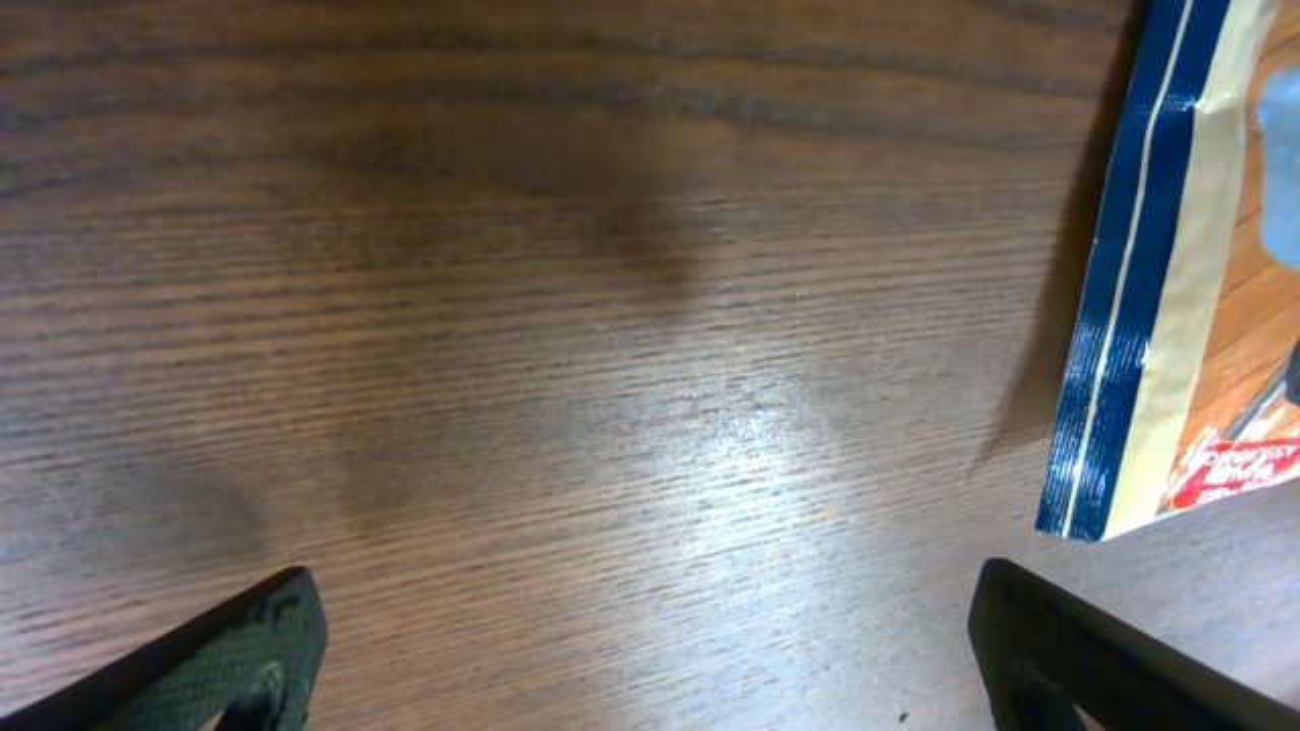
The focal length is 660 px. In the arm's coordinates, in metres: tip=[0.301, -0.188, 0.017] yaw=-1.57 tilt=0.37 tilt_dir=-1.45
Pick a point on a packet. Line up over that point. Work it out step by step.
Packet: pixel (1225, 153)
Spot straight below the gripper: (589, 490)
Offset right in the image ≈ 0.137 m
Offset up in the image ≈ 0.057 m
Image right, in the arm's axes = (cos(yaw), sin(yaw)) = (cos(-1.57), sin(-1.57)) = (0.001, -1.000)
Image up, in the arm's axes = (-sin(yaw), cos(yaw)) = (1.000, 0.001)
Move = offset right × image right + offset up × image up = 0.137 × (0.001, -1.000) + 0.057 × (1.000, 0.001) = (0.057, -0.137) m
Target = tip + move = (0.301, -0.188) + (0.057, -0.137) = (0.358, -0.325) m
Distance to move = √(0.057² + (-0.137)²) = 0.148 m
Already lined up (within 0.02 m)? 0.148 ≥ 0.02, so no
